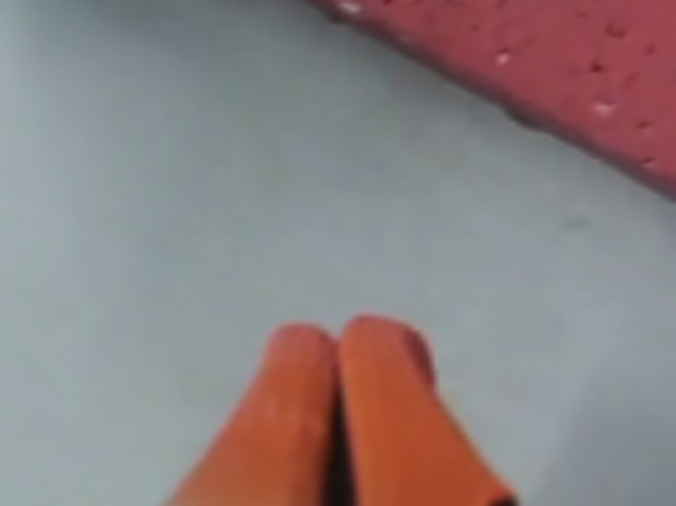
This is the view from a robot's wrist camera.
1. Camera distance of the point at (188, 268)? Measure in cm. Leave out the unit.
20.9
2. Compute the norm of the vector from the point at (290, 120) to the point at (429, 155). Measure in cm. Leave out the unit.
2.8
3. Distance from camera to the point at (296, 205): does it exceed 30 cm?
nope
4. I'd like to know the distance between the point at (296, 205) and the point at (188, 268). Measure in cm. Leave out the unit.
2.5
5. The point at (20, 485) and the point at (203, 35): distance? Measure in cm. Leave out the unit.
9.5
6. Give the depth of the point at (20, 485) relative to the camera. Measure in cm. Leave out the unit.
21.9
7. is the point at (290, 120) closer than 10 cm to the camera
nope
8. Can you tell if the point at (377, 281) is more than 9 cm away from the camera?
yep
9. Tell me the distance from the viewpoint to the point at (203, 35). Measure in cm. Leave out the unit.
20.7
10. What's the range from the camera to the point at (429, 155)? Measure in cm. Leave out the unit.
19.8
